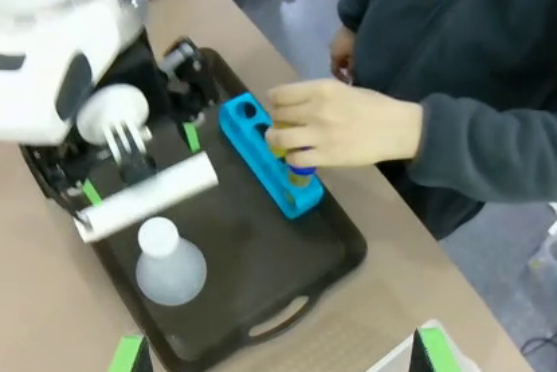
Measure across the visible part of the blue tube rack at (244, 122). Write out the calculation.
Actual span ≈ 17.4 cm
Opposite edges: (230, 100), (310, 208)
Span in pixels = √((310 - 230)² + (208 - 100)²) = 134 px
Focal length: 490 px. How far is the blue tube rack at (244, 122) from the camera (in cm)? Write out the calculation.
Distance from the camera = focal length × actual span / span in pixels = 490 × 17.4 / 134 = 63.6 cm
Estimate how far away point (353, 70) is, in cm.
76.4
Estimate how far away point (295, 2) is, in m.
2.032
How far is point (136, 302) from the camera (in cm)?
54.5
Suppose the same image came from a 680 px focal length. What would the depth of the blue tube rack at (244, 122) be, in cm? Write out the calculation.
Distance from the camera = focal length × actual span / span in pixels = 680 × 17.4 / 134 = 88.3 cm
